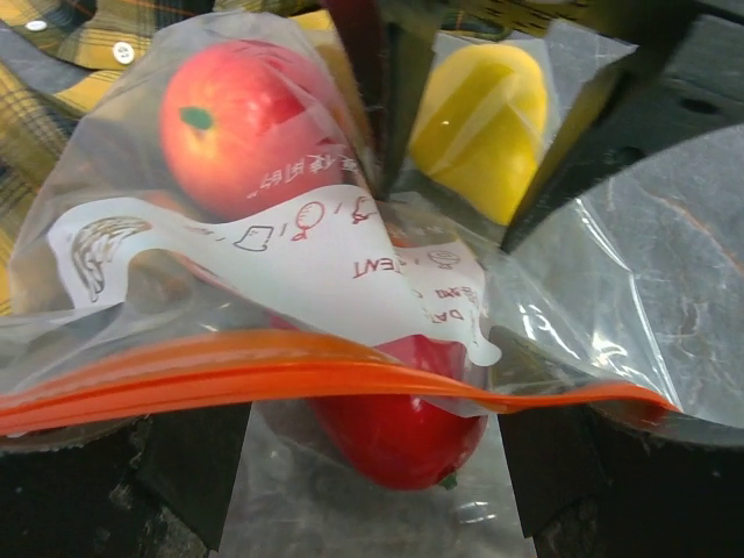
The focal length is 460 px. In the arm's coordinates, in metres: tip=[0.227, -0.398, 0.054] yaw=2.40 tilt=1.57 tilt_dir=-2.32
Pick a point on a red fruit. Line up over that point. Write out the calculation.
Red fruit: pixel (249, 124)
Where the gripper would land: (371, 336)
Offset right in the picture ≈ -0.045 m
Offset up in the picture ≈ 0.063 m
Picture right, in the arm's axes = (cos(yaw), sin(yaw)) = (cos(2.40), sin(2.40)) = (-0.737, 0.675)
Picture up, in the arm's axes = (-sin(yaw), cos(yaw)) = (-0.675, -0.737)
Move = offset right * picture right + offset up * picture up = -0.045 * (-0.737, 0.675) + 0.063 * (-0.675, -0.737) = (-0.009, -0.077) m
Target = tip + move = (0.227, -0.398) + (-0.009, -0.077) = (0.218, -0.475) m
Distance to move = sqrt((-0.009)^2 + (-0.077)^2) = 0.078 m
Already lined up (within 0.02 m)? 0.078 >= 0.02, so no
